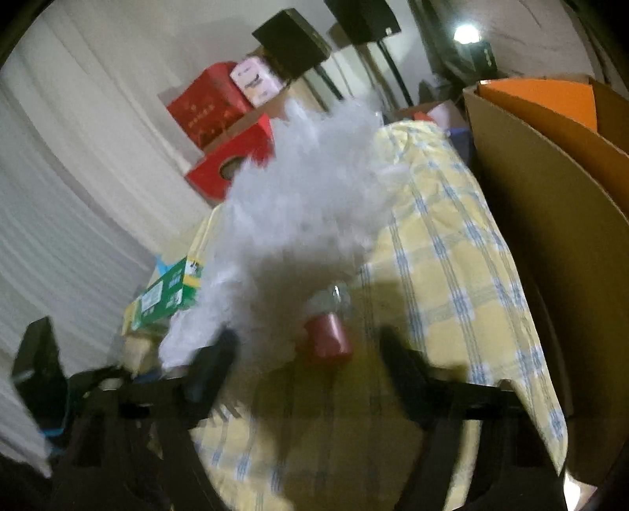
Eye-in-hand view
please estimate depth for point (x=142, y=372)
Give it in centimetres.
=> About 28.1 centimetres
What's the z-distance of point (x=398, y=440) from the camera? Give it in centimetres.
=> About 9.9 centimetres
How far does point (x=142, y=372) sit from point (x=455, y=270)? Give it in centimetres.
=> About 41.2 centimetres
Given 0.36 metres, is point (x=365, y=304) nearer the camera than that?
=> Yes
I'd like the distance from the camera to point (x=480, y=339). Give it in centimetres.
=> About 10.7 centimetres
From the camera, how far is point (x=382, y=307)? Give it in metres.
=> About 0.158 metres
